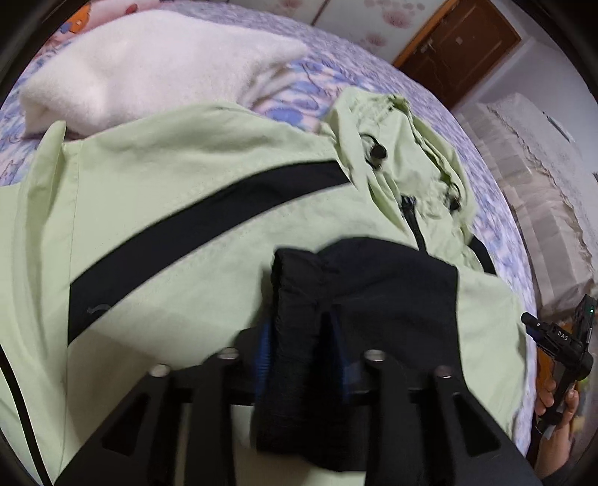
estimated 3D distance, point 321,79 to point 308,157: 25.8 centimetres
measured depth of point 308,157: 15.6 centimetres
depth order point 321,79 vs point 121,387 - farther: point 321,79
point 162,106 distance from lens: 11.1 centimetres
